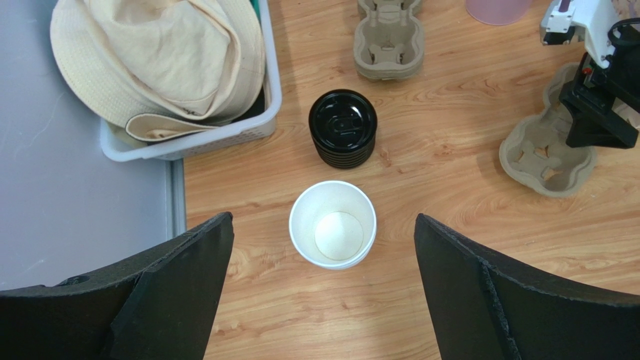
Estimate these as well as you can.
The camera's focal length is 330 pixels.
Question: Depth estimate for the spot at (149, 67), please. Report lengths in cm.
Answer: Maybe 35.9 cm.

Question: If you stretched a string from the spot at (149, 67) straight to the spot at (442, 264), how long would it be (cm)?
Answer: The distance is about 37.5 cm.

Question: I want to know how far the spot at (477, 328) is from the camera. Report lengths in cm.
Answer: I'd estimate 8.7 cm.

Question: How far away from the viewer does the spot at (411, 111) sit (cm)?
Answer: I'd estimate 51.7 cm.

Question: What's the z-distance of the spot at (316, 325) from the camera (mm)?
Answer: Maybe 434 mm.

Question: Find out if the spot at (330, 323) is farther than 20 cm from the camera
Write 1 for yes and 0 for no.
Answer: 1

